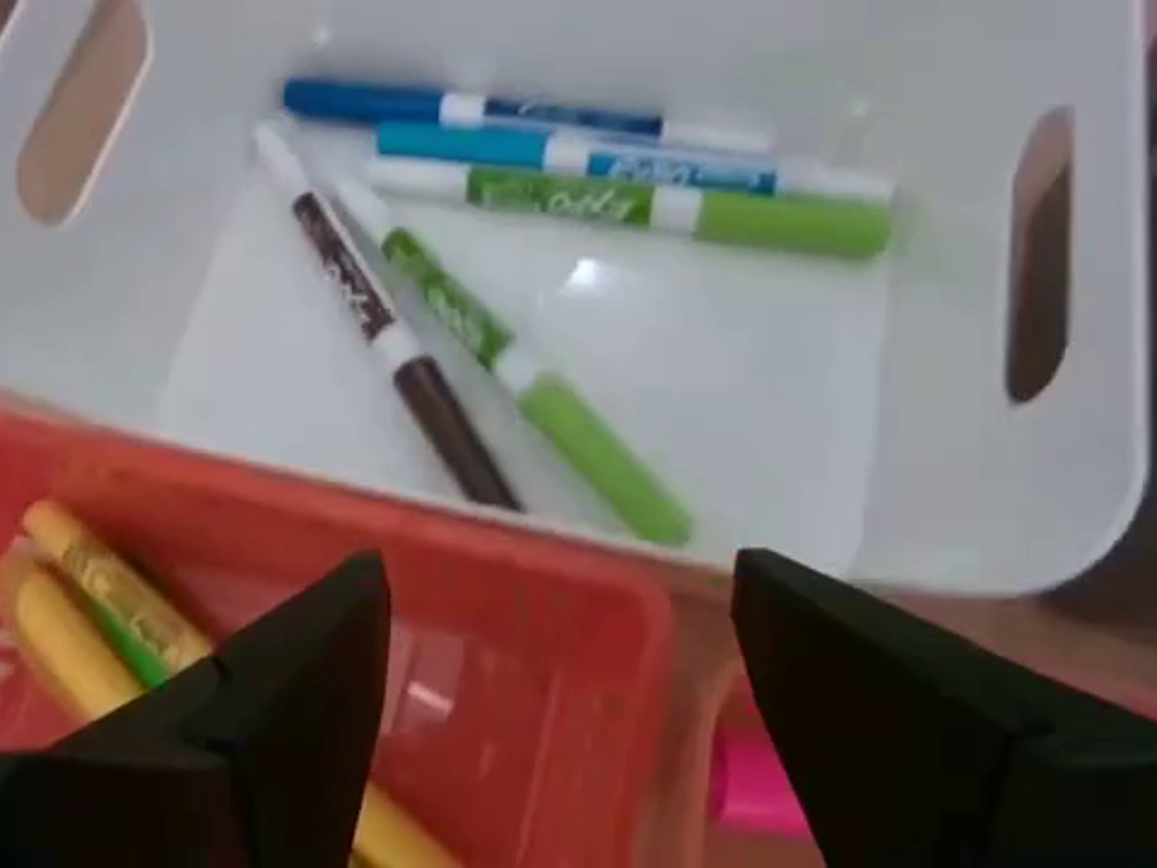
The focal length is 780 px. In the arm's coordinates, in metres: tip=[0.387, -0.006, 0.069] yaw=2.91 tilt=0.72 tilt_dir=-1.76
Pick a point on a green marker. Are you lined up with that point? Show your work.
Green marker: at (555, 408)
Going straight down, the gripper lands at: (547, 615)
Offset right in the image ≈ 0.005 m
Offset up in the image ≈ 0.054 m
Image right, in the arm's axes = (cos(yaw), sin(yaw)) = (cos(2.91), sin(2.91)) = (-0.973, 0.230)
Image up, in the arm's axes = (-sin(yaw), cos(yaw)) = (-0.230, -0.973)
Move = offset right × image right + offset up × image up = 0.005 × (-0.973, 0.230) + 0.054 × (-0.230, -0.973) = (-0.017, -0.051) m
Target = tip + move = (0.387, -0.006) + (-0.017, -0.051) = (0.370, -0.057) m
Distance to move = √((-0.017)² + (-0.051)²) = 0.054 m
Lined up (within 0.02 m)? 0.054 ≥ 0.02, so no
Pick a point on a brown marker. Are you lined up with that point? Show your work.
Brown marker: at (425, 394)
Going straight down, the gripper lands at: (547, 615)
Offset right in the image ≈ -0.027 m
Offset up in the image ≈ 0.056 m
Image right, in the arm's axes = (cos(yaw), sin(yaw)) = (cos(2.91), sin(2.91)) = (-0.973, 0.230)
Image up, in the arm's axes = (-sin(yaw), cos(yaw)) = (-0.230, -0.973)
Move = offset right × image right + offset up × image up = -0.027 × (-0.973, 0.230) + 0.056 × (-0.230, -0.973) = (0.013, -0.061) m
Target = tip + move = (0.387, -0.006) + (0.013, -0.061) = (0.400, -0.067) m
Distance to move = √(0.013² + (-0.061)²) = 0.062 m
Lined up (within 0.02 m)? 0.062 ≥ 0.02, so no
